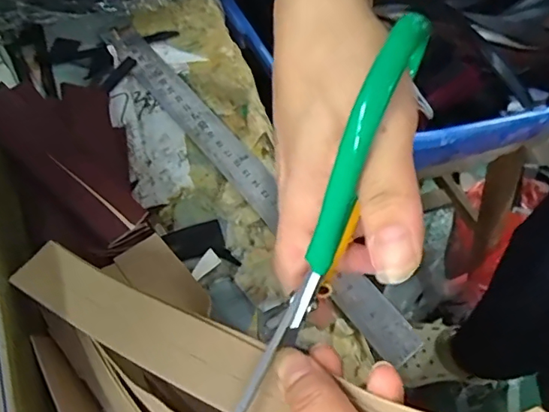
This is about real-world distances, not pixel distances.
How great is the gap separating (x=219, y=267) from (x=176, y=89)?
139mm

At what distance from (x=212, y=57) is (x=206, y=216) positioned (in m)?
0.134

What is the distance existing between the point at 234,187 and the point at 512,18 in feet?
1.959

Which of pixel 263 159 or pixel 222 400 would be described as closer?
pixel 222 400

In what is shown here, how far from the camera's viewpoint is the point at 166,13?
1.297 ft

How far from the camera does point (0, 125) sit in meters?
0.286

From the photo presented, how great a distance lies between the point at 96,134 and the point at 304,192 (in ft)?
0.564

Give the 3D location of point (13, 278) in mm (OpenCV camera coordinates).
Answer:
(-118, 33, 230)

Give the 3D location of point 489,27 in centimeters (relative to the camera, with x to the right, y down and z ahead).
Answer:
(30.6, -25.4, 72.3)

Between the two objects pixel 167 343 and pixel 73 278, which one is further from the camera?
pixel 73 278

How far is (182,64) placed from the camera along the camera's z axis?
1.222ft

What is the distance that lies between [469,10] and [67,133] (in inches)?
25.67

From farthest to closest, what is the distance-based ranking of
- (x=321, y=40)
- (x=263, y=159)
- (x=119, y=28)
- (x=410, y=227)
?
(x=119, y=28) → (x=263, y=159) → (x=321, y=40) → (x=410, y=227)

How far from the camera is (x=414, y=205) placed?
0.167 meters

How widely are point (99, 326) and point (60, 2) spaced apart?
262mm

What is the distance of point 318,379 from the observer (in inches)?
7.14

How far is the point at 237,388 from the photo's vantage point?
195 mm

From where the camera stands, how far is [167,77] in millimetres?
362

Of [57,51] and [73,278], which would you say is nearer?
[73,278]

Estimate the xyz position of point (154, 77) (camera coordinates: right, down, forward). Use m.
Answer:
(-0.086, -0.091, 0.362)

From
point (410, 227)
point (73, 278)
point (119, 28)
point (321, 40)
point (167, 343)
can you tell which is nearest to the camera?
point (410, 227)

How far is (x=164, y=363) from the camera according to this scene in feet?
0.684

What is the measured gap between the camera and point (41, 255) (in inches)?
9.44
